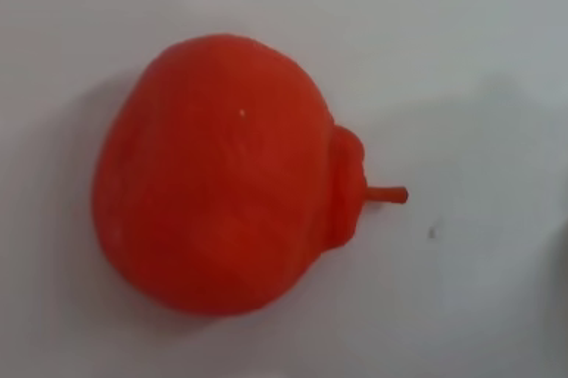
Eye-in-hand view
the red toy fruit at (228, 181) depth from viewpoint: 242 millimetres
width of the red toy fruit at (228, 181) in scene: 79 millimetres
